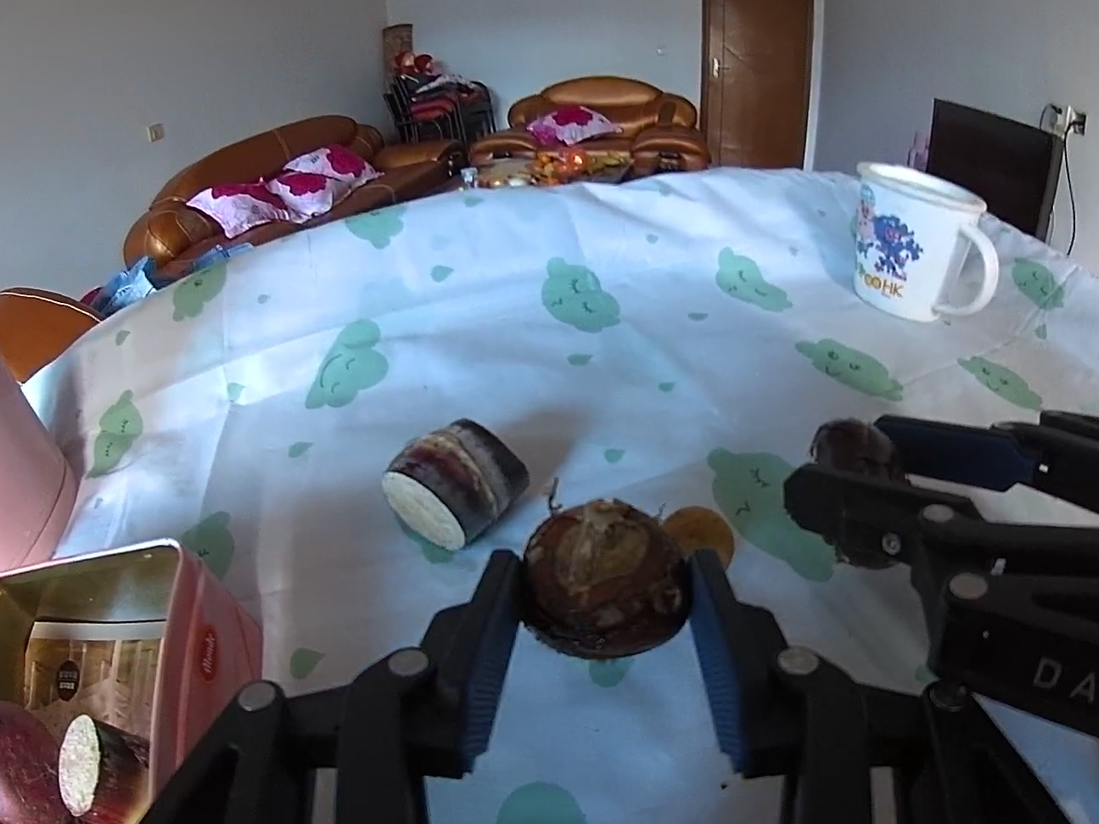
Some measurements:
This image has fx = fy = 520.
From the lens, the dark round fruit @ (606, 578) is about 10.6 centimeters away.
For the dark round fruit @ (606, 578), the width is 3.6 centimeters.
